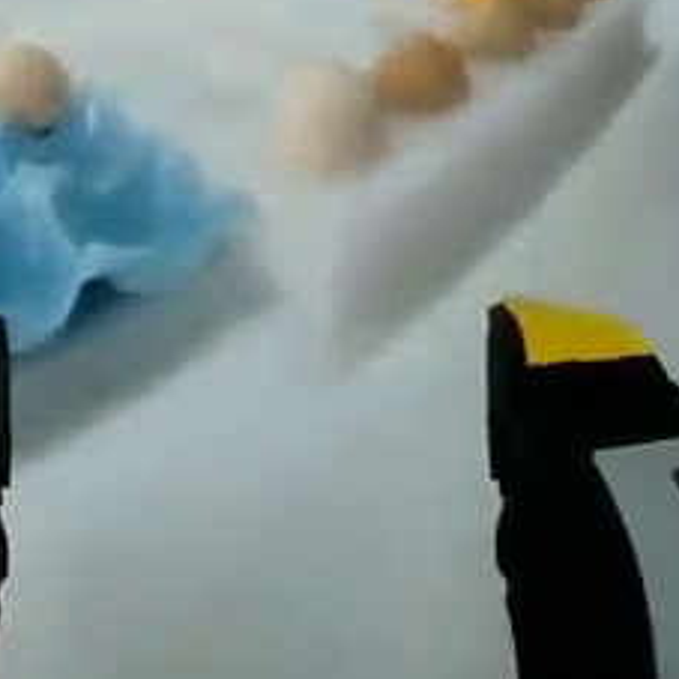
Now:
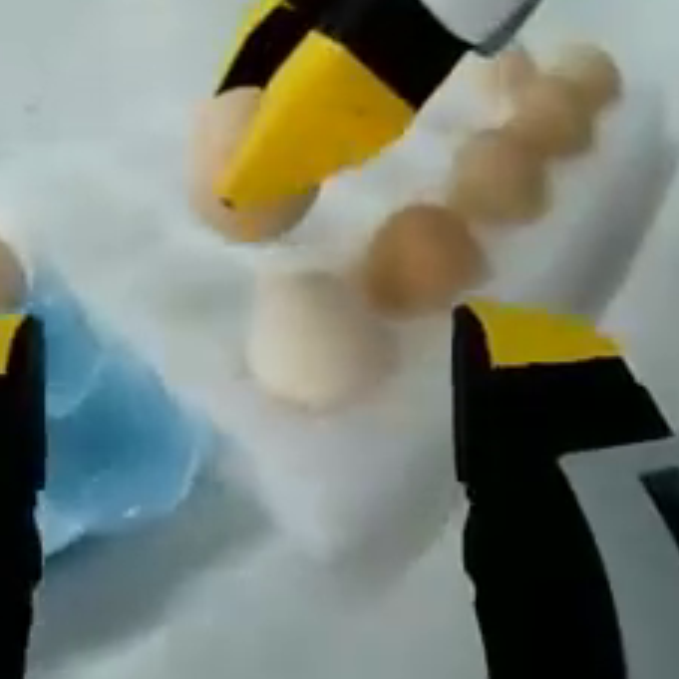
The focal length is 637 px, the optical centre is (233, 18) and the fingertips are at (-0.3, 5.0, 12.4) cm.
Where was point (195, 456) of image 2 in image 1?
[218, 225]
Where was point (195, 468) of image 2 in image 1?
[218, 235]
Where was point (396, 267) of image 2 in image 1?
[398, 77]
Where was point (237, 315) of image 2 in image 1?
[259, 110]
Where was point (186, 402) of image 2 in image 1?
[211, 179]
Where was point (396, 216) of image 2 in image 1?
[400, 39]
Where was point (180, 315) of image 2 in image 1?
[210, 113]
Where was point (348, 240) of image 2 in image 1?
[359, 55]
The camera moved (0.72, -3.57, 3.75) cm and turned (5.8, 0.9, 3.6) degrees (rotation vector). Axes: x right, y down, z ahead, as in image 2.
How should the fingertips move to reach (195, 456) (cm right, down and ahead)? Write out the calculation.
Match in image 1: (218, 225)
Lens distortion: too large to triangulate
Depth: about 13.4 cm
Right of the camera: about -1.0 cm
Down from the camera: about 11.1 cm
Offset = (right, down, depth) - fingertips = (-1.0, 11.1, 13.4) - (-0.3, 5.0, 12.4) = (-0.7, 6.1, 1.0) cm
Between the fingers? no
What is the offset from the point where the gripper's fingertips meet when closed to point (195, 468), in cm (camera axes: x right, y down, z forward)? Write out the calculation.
Match in image 1: (218, 235)
Lens distortion: too large to triangulate
Depth: about 13.2 cm
Right of the camera: about -1.0 cm
Down from the camera: about 11.4 cm
Offset = (right, down, depth) - fingertips = (-1.0, 11.4, 13.2) - (-0.3, 5.0, 12.4) = (-0.7, 6.4, 0.8) cm
Between the fingers? no
